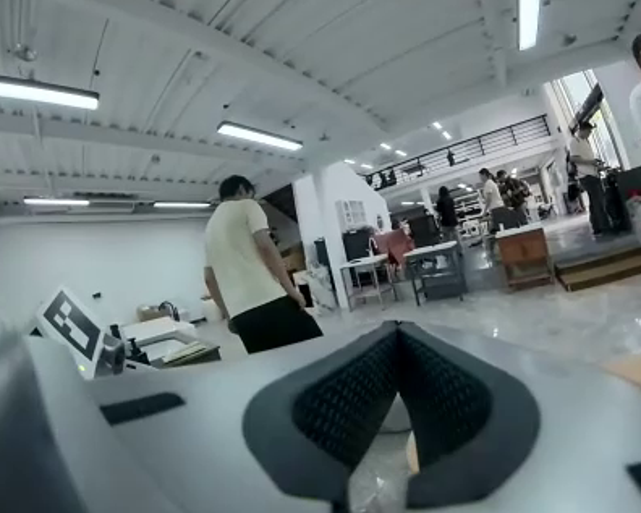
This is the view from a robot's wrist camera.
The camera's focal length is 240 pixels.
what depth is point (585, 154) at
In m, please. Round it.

1.92

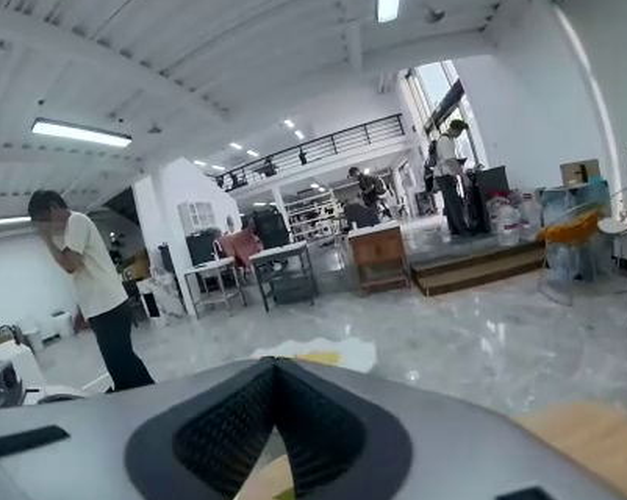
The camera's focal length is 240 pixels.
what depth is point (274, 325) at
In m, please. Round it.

2.67

